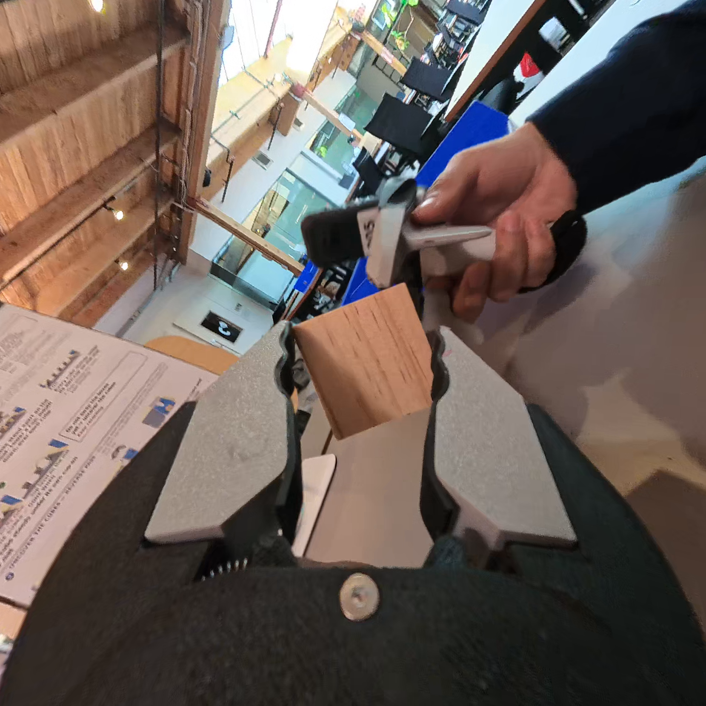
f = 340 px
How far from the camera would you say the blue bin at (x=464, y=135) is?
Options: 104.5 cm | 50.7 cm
50.7 cm
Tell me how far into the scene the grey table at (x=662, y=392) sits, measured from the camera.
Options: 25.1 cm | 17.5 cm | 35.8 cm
17.5 cm
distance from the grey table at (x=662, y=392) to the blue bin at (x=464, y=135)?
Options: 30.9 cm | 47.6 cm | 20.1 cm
47.6 cm
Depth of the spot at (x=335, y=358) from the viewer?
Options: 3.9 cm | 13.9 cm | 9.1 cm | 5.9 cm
13.9 cm
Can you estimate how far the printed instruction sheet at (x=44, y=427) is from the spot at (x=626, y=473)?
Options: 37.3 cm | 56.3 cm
56.3 cm
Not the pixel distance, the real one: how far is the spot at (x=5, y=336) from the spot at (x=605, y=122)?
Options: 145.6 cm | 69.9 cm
69.9 cm
